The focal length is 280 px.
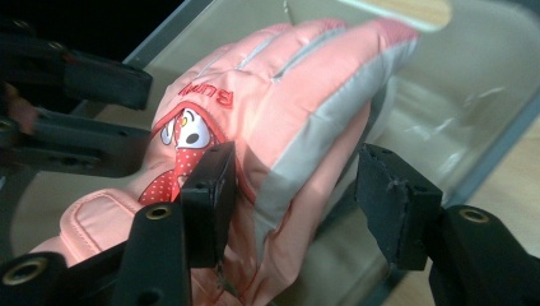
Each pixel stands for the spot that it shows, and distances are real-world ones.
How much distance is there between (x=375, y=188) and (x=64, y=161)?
115 mm

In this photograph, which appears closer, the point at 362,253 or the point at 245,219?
the point at 245,219

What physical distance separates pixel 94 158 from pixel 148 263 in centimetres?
7.8

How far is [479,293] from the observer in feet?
0.155

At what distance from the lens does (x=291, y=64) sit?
9.6cm

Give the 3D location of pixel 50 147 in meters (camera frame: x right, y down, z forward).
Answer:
(-0.082, -0.002, 0.102)

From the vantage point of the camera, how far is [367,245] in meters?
0.169

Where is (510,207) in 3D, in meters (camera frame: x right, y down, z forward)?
(0.137, 0.031, 0.157)

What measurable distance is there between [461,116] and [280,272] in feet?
0.530

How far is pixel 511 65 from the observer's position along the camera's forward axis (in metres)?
0.132

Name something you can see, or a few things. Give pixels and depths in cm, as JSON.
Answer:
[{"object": "glove", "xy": [280, 96], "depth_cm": 9.2}]

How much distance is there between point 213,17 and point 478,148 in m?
0.199

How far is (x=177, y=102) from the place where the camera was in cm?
10.4

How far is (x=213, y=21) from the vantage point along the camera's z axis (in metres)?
0.202

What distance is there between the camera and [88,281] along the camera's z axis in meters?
0.058

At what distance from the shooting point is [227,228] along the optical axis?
83mm

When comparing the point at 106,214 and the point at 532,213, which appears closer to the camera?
the point at 106,214

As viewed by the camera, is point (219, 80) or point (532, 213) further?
point (532, 213)
